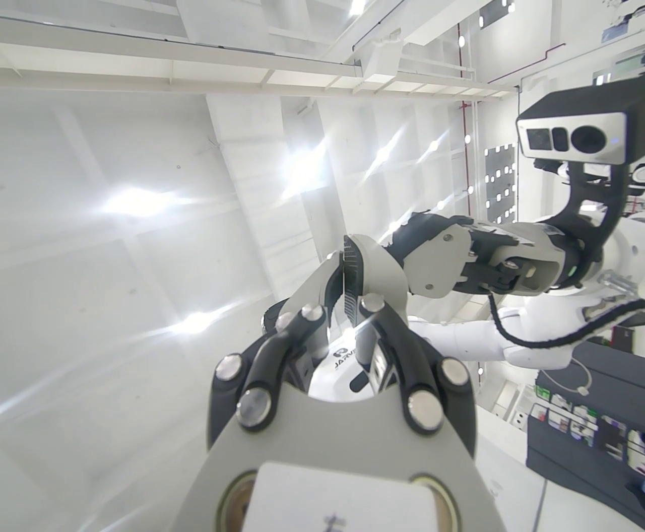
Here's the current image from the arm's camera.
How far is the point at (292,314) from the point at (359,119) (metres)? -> They're about 3.869 m apart.
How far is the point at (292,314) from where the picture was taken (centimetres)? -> About 9.6 cm from the camera.
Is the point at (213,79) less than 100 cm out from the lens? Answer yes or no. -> no
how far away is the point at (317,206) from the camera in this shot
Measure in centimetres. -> 323.0 cm or so.
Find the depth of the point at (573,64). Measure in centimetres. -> About 352.0 cm.
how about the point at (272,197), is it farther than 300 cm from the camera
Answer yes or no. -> no
